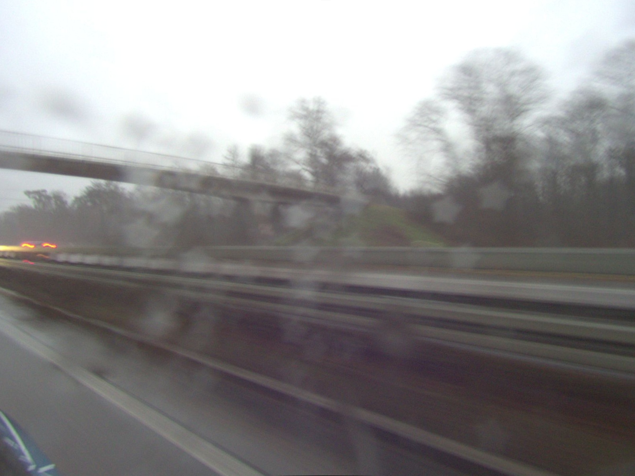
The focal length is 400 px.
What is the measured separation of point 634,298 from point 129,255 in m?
8.34

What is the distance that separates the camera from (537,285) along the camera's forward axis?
3.46 meters

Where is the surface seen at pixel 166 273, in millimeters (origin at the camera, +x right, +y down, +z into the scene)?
(-3252, 743, 8653)

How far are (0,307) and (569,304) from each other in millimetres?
11317

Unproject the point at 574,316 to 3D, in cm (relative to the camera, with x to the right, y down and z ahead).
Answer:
(216, 64, 327)

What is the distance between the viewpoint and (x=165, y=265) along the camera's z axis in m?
7.84

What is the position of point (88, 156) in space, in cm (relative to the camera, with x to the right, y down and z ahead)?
(-1227, -428, 2162)

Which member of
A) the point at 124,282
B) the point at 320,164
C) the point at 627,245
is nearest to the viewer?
the point at 627,245

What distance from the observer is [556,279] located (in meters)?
3.10

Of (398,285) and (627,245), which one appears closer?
(627,245)

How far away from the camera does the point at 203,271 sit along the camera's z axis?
7.24 m

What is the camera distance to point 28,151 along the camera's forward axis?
22.7 m

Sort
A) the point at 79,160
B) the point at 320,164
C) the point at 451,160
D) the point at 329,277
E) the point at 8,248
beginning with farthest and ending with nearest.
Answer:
1. the point at 320,164
2. the point at 451,160
3. the point at 79,160
4. the point at 8,248
5. the point at 329,277

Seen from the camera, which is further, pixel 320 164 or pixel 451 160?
pixel 320 164

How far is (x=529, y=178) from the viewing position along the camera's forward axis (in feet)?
138

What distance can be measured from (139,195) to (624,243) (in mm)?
4026

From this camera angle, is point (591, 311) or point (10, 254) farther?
point (10, 254)

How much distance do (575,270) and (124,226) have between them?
8.34 metres

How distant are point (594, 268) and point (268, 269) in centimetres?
375

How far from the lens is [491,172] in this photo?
35839mm

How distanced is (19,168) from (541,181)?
4082cm

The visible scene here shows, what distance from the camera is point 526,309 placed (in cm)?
350

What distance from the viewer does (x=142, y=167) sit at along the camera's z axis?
23.6m
